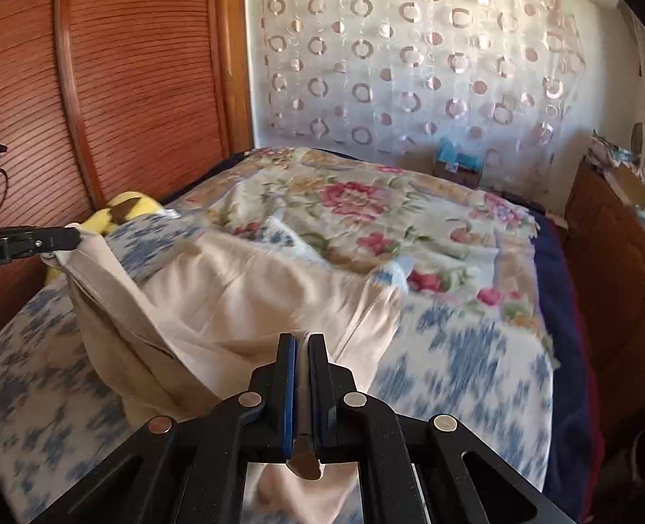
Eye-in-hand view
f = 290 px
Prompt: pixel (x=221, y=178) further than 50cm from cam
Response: yes

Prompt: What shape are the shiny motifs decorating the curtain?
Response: Circles and rings

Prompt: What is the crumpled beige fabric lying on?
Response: It is lying on the bed, on top of the patterned bedding.

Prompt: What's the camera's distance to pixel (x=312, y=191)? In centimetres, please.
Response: 110.8

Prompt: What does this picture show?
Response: A black robotic gripper is over a bed with floral bedding and a crumpled beige cloth, with a patterned curtain in the background.

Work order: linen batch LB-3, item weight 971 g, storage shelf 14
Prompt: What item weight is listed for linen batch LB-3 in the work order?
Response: The listed item weight is 971 g.

